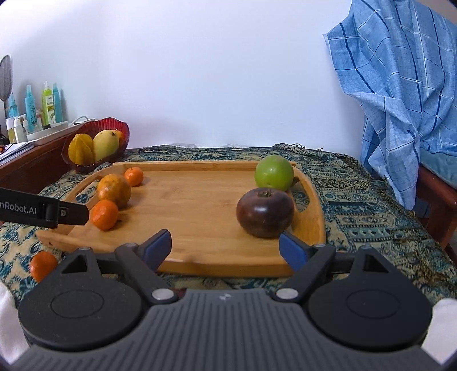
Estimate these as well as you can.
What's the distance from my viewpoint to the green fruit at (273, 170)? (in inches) The depth is 11 in.
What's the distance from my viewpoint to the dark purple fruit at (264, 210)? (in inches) The depth is 8 in.
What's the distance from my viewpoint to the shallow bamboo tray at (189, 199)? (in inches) The depth is 12 in.
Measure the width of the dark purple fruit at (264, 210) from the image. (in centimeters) Close to 6 cm.
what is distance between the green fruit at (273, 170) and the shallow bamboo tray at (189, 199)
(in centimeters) Roughly 13 cm.
